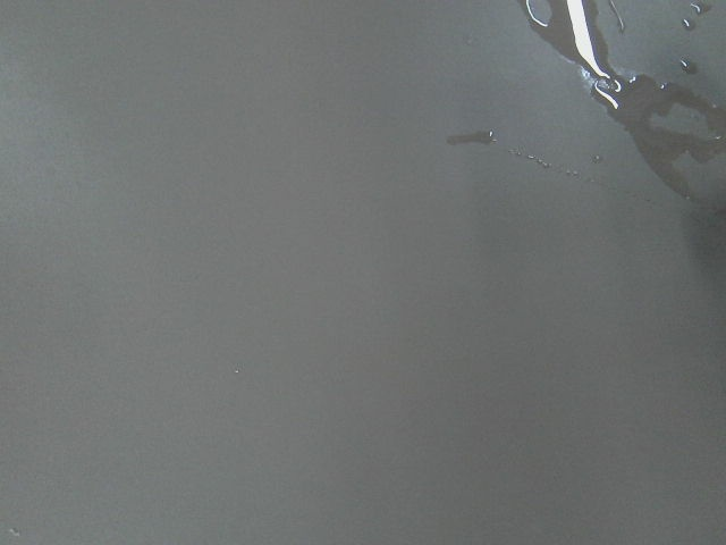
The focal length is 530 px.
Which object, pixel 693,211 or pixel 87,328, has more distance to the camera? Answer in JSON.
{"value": "pixel 693,211"}

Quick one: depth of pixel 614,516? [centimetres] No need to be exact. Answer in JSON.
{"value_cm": 37}

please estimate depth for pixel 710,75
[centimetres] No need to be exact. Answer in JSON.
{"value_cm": 44}

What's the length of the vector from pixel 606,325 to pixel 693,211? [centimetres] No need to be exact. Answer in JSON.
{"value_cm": 12}

